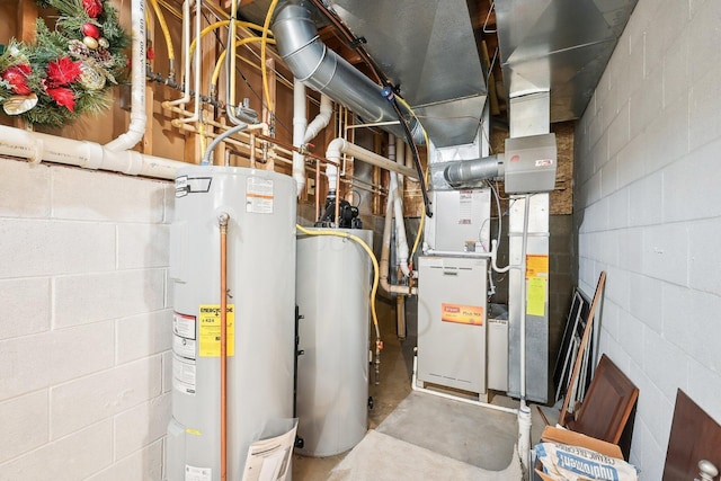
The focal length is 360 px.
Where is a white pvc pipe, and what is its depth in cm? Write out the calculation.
Pixel: (523, 300)
Opposite edges: (523, 403), (527, 194)
Apparent size = √((527 - 523)² + (403 - 194)²) = 209 px
Real size ≈ 119.7 cm
Depth = focal length × real size / apparent size = 360 × 119.7 / 209 = 206.2 cm
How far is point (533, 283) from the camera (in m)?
2.514
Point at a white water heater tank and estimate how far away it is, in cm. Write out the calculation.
Pixel: (332, 341)
Opposite edges: (330, 454), (335, 229)
Apparent size = √((335 - 330)² + (454 - 229)²) = 225 px
Real size ≈ 126.6 cm
Depth = focal length × real size / apparent size = 360 × 126.6 / 225 = 202.6 cm
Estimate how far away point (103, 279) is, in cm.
152.7
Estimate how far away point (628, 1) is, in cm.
162.7
